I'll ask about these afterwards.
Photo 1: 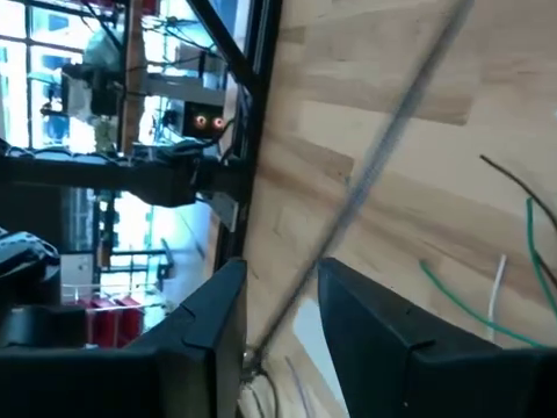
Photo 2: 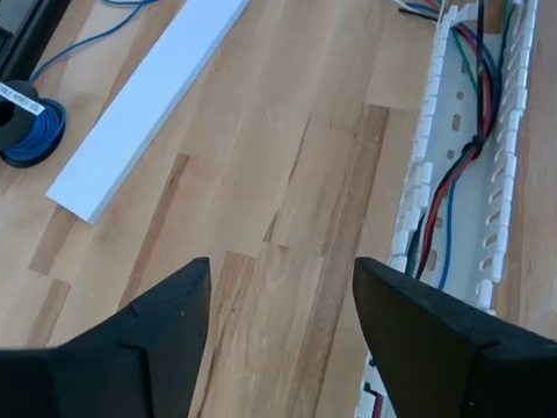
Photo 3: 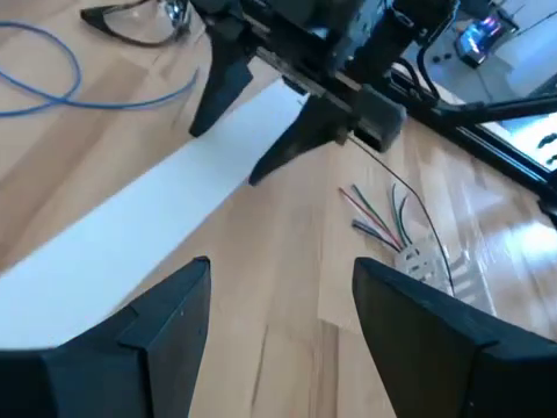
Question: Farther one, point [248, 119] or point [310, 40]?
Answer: point [248, 119]

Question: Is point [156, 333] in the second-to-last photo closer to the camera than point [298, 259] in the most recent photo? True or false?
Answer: true

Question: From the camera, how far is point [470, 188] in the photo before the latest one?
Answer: 25.7 centimetres

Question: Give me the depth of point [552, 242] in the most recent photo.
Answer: 56.0 centimetres

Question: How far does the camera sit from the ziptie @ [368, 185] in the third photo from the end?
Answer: 35.8 centimetres

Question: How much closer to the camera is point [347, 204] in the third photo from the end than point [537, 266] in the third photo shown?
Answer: 10.8 centimetres

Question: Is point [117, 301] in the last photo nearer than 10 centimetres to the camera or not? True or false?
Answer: false

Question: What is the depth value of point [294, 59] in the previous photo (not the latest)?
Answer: 31.2 centimetres

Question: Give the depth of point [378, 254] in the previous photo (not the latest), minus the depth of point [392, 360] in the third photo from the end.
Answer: 18.6 centimetres

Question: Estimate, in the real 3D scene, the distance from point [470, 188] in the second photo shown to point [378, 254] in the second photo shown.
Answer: 7.6 centimetres

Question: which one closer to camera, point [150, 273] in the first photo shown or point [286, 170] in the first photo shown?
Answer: point [286, 170] in the first photo shown

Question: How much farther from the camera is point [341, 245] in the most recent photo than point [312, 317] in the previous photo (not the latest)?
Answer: 8.2 centimetres

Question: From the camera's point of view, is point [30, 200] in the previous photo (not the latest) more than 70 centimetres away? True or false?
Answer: false

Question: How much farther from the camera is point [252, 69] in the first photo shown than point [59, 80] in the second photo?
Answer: 19.3 centimetres

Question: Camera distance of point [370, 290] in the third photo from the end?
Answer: 8.3 centimetres

